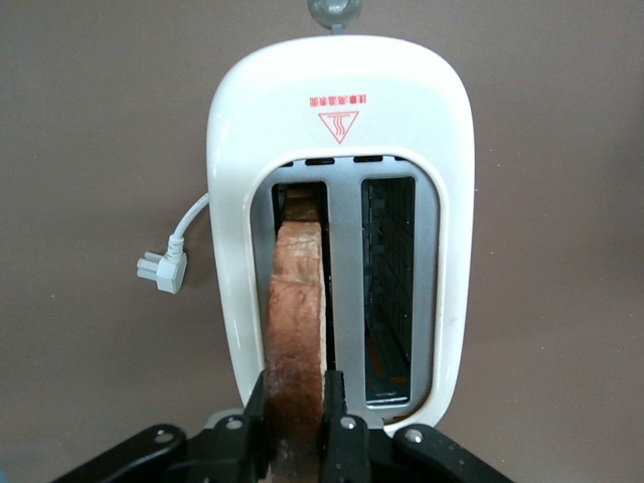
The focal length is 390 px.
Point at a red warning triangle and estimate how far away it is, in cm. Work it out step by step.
Pixel: (338, 123)
Edges: (329, 129), (353, 111)
Size in the image = √((353 - 329)² + (129 - 111)²) = 30 px
Physical size ≈ 1.3 cm
Depth = focal length × physical size / size in the image = 390 × 1.3 / 30 = 16.9 cm
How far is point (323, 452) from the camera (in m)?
0.12
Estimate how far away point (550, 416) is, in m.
0.43
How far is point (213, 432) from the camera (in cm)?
11.4
